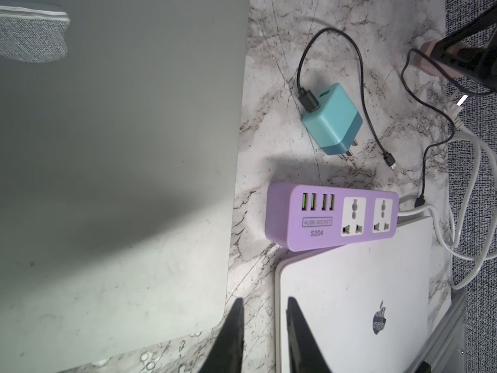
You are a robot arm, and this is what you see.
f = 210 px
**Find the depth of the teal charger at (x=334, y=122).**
The teal charger at (x=334, y=122) sits about 17.7cm away.

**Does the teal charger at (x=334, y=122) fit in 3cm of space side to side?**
no

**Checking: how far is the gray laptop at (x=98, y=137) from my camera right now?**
Its depth is about 10.4cm.

